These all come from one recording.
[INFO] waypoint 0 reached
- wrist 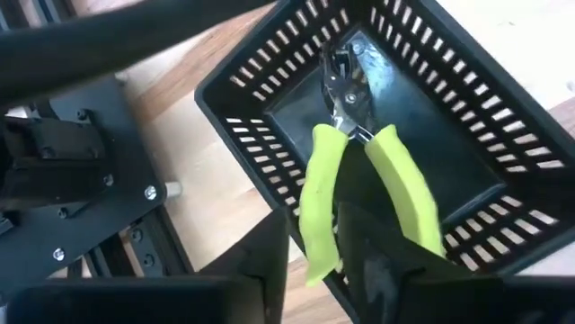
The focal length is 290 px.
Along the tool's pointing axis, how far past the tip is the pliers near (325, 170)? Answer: 3.0 cm or so.
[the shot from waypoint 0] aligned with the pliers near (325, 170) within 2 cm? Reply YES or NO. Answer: YES
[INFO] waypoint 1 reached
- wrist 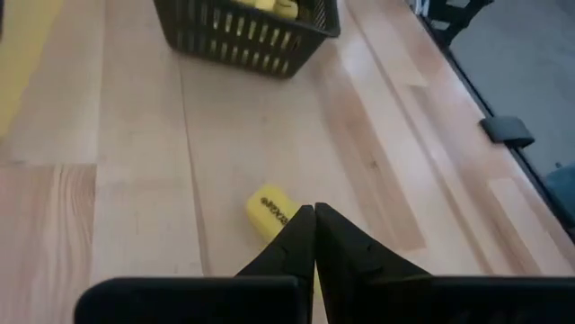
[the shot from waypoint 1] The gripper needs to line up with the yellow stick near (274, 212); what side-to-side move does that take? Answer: That's 1.8 cm to the left.
